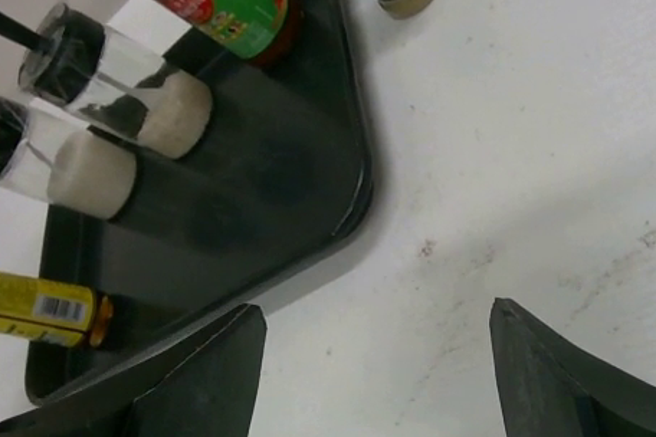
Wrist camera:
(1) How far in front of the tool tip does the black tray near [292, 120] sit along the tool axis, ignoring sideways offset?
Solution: 8.0 in.
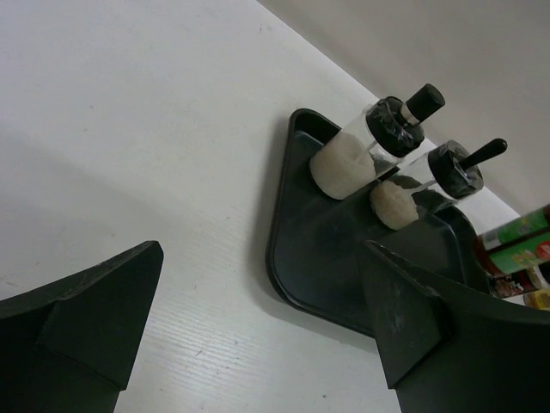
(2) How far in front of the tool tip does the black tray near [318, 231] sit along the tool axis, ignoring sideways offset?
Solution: 4.7 in.
